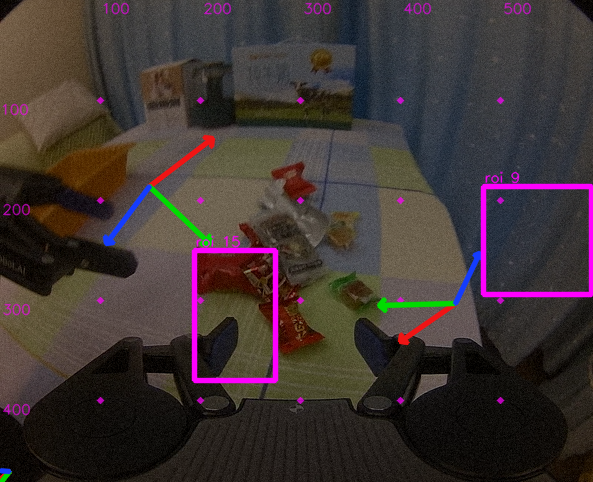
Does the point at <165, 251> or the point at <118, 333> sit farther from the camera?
The point at <165, 251>.
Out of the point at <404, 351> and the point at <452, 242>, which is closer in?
The point at <404, 351>.
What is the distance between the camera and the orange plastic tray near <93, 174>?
Approx. 31.7 centimeters.
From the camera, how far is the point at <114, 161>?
Approx. 36.3 centimeters.
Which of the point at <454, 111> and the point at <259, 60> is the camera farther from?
The point at <454, 111>.
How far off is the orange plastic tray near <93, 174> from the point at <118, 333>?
Approx. 26.1 centimeters.
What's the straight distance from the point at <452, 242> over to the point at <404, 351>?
Approx. 26.2 centimeters.
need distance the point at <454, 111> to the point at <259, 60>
Approx. 51.4 centimeters.
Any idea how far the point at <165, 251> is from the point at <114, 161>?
Approx. 22.4 centimeters.
